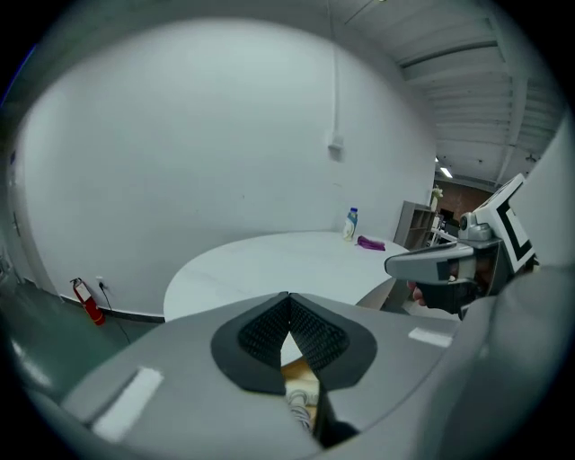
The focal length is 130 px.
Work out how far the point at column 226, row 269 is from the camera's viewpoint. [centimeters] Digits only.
45.6
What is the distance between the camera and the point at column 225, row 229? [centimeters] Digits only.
71.2
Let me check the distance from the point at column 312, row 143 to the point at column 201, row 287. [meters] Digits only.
0.872
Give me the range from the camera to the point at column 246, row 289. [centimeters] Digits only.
37.5
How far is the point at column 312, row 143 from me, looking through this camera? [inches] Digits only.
28.0
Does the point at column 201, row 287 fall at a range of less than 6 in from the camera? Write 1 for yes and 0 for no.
0
